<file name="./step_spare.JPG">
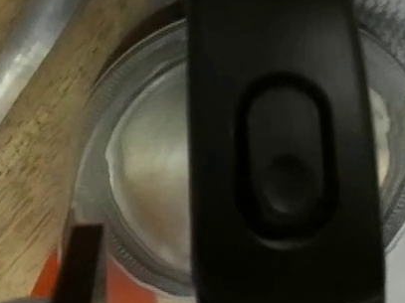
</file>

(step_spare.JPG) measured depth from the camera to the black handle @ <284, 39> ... 14.3 centimetres.
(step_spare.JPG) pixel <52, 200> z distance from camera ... 36.1 centimetres.
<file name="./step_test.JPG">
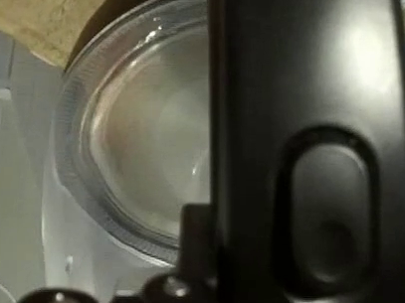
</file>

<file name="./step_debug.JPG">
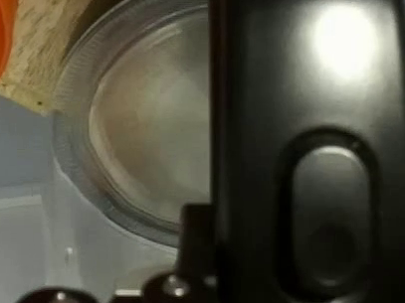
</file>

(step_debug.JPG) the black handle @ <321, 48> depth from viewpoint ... 13.9 centimetres.
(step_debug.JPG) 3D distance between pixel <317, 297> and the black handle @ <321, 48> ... 4.7 centimetres.
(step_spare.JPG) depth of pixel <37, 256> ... 38.1 centimetres.
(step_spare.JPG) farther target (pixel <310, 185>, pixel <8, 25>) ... Pixel <8, 25>.
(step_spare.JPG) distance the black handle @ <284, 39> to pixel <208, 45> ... 1.5 centimetres.
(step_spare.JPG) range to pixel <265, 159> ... 13.9 centimetres.
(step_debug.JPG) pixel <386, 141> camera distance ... 13.8 centimetres.
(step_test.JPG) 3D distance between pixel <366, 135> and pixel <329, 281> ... 2.8 centimetres.
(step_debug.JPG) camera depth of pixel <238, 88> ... 13.8 centimetres.
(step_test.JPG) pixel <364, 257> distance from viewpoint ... 13.6 centimetres.
